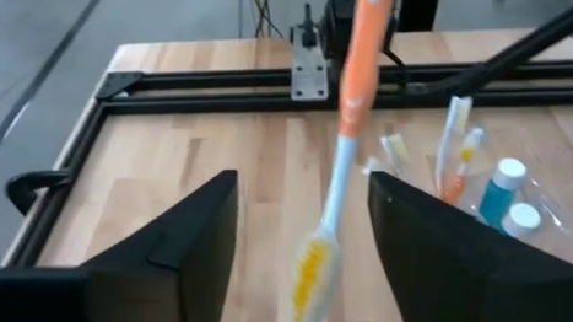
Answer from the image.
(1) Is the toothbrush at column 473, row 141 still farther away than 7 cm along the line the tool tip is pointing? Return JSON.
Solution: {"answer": true}
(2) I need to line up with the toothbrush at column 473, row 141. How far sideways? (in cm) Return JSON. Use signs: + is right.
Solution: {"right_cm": 13.1}
